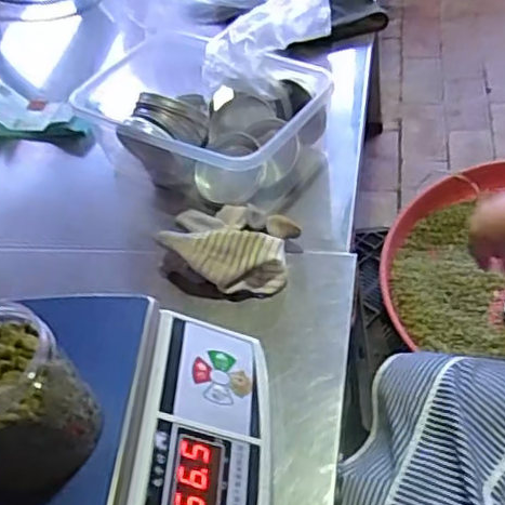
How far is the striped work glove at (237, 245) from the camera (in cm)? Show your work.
Edges: (156, 235), (299, 235)
True span ≈ 15.2 cm
Span in pixels = 299 - 156 = 143 px
Focal length ≈ 650 px
Depth = focal length · true span / span in pixels = 650 · 15.2 / 143 = 69.1 cm
